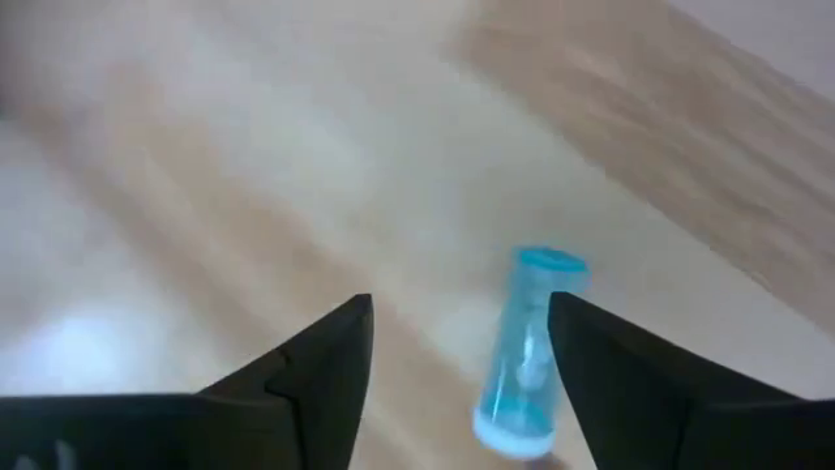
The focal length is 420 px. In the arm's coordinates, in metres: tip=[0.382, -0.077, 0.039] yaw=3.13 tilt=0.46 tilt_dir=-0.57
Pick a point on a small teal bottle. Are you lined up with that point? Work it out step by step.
Small teal bottle: pixel (514, 411)
Where the gripper would land: (498, 280)
Error right in the picture ≈ 0.008 m
Error up in the picture ≈ -0.044 m
Picture right, in the arm's axes = (cos(yaw), sin(yaw)) = (cos(3.13), sin(3.13)) = (-1.000, 0.012)
Picture up, in the arm's axes = (-sin(yaw), cos(yaw)) = (-0.012, -1.000)
Move = error right * picture right + error up * picture up = 0.008 * (-1.000, 0.012) + (-0.044) * (-0.012, -1.000) = (-0.007, 0.044) m
Goal = tip + move = (0.382, -0.077) + (-0.007, 0.044) = (0.375, -0.033) m
Distance to move = sqrt((-0.007)^2 + 0.044^2) = 0.045 m
Lined up (within 0.02 m)? 0.045 >= 0.02, so no
